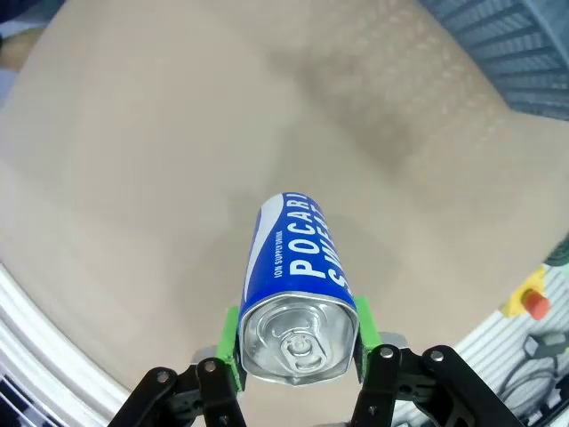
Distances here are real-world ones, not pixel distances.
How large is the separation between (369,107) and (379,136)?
0.028 metres

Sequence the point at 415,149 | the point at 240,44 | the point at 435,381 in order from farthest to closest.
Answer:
the point at 415,149 > the point at 240,44 > the point at 435,381

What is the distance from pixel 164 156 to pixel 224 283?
0.137 metres

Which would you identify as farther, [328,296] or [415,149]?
[415,149]

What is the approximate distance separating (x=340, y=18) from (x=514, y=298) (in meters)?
0.455

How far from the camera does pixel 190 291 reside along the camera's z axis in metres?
0.317

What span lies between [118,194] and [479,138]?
1.179 feet

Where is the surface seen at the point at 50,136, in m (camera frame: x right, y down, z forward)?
(-0.261, -0.101, 0.270)

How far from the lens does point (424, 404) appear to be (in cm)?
9.7

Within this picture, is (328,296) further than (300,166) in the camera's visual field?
No

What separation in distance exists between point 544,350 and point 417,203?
19.71 inches

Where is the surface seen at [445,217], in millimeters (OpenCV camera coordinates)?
(151, -12, 290)

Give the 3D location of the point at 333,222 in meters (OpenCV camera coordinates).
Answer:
(0.039, -0.007, 0.294)

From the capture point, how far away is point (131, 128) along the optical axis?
0.270 metres

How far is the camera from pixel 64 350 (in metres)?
0.347

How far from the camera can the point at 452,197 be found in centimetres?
28.4

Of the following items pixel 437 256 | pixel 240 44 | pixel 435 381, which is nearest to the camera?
pixel 435 381

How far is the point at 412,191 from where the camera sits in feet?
0.931

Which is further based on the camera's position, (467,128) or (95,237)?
(95,237)

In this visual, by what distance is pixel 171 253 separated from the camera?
1.003 feet

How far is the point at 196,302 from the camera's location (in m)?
0.321

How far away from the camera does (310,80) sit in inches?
10.15

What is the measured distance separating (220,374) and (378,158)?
23.4cm
